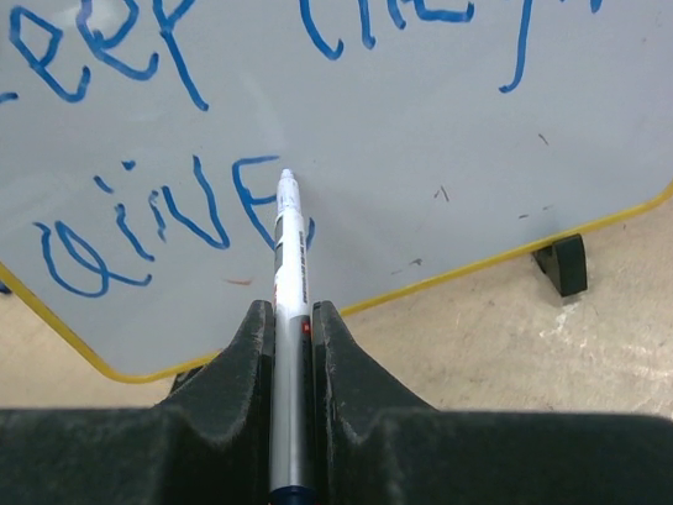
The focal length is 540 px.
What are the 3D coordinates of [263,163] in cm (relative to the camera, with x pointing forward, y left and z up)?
(20.5, 2.8, 3.4)

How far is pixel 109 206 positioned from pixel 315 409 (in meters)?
0.136

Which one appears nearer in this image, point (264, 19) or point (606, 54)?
point (264, 19)

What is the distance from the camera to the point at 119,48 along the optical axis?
168 mm

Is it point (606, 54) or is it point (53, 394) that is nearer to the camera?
point (606, 54)

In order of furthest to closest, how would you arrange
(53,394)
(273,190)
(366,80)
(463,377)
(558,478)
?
(53,394)
(463,377)
(273,190)
(366,80)
(558,478)

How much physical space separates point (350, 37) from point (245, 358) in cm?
12.5

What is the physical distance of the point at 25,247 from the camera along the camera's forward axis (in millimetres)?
205

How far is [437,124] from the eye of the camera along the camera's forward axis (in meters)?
0.211

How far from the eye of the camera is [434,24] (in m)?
0.187

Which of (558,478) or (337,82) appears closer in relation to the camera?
(558,478)

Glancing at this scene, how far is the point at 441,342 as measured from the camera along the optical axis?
27.4 cm

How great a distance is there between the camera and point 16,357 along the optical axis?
0.325 metres

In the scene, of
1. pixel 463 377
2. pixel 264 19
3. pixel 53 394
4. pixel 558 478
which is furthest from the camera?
pixel 53 394

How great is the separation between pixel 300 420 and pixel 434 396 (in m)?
0.173

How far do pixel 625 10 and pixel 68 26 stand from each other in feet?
0.630

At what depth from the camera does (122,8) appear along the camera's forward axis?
16.0 centimetres

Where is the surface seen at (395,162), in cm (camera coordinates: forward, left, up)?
(21.7, -2.3, 3.6)

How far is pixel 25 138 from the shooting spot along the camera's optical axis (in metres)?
0.179

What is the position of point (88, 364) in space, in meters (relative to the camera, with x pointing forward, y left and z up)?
(0.311, 0.149, -0.068)

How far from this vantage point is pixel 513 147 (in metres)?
0.224

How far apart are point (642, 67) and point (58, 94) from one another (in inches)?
8.52

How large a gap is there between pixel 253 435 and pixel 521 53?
0.183m
